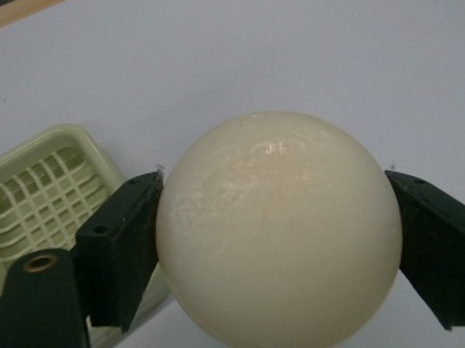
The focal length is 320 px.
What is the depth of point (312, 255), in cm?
7.1
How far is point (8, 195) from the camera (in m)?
0.195
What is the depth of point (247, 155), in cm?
7.7
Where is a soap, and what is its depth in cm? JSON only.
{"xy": [279, 232], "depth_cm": 7.2}
